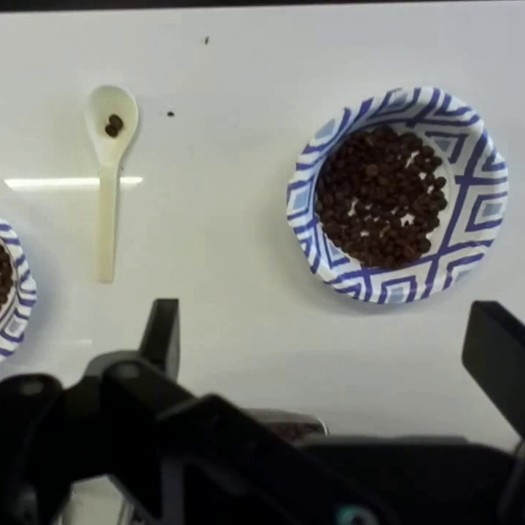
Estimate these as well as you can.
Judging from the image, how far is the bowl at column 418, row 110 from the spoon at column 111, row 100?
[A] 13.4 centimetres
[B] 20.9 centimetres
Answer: B
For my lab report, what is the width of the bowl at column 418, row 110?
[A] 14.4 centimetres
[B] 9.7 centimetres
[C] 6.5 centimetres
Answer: A
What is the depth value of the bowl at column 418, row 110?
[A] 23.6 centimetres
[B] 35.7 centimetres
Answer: B
